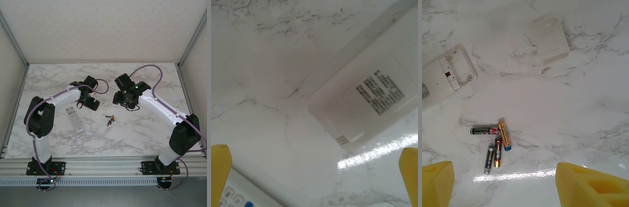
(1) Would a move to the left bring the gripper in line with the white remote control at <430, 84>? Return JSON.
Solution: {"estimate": true}
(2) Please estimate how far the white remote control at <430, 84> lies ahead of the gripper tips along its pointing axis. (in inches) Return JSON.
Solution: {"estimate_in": 6.5}
